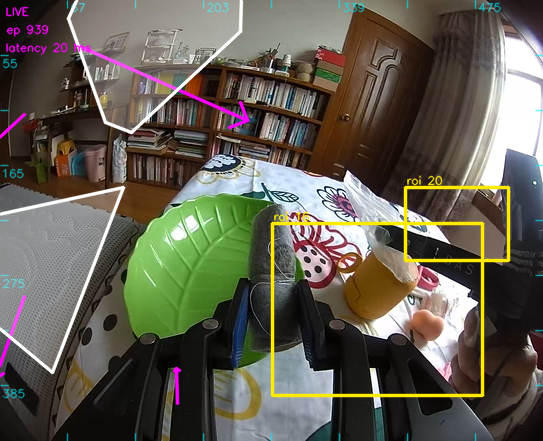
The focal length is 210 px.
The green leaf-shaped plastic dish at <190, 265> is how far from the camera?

about 0.23 m

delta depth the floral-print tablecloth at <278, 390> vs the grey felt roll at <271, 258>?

about 0.03 m

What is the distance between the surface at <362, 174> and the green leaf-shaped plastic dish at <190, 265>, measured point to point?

about 1.90 m

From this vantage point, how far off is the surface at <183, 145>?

about 1.47 m

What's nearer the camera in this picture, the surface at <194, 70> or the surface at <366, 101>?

the surface at <194, 70>

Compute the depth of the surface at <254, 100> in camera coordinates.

about 1.31 m

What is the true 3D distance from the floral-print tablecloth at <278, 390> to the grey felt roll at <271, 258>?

about 0.13 m

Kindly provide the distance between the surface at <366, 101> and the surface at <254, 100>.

about 0.96 m

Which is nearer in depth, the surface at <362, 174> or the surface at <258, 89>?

the surface at <258, 89>

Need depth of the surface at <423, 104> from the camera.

about 1.17 m

